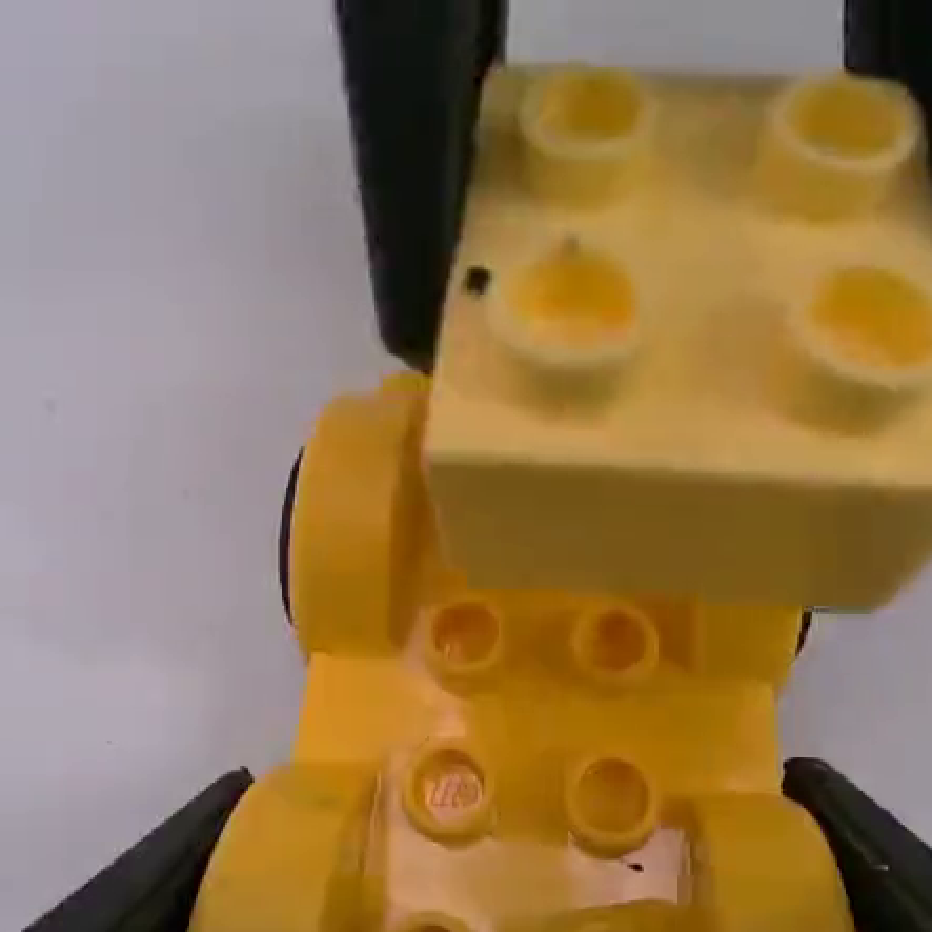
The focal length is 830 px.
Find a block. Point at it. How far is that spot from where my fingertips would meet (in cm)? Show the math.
Where the fingertips would meet: at (522, 811), depth ~ 9.5 cm
Block: at (712, 508), depth ~ 5.2 cm
Forward = object depth - fingertip depth = 5.2 - 9.5 = -4.3 cm
Right of the fingertips ~ 1.2 cm
Down from the fingertips ~ -3.5 cm
Distance = sqrt(forward**2 + right**2 + down**2) = sqrt((-4.3)**2 + 1.2**2 + (-3.5)**2) = 5.7 cm
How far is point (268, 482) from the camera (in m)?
0.13
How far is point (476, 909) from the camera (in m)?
0.08
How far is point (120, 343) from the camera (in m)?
0.15
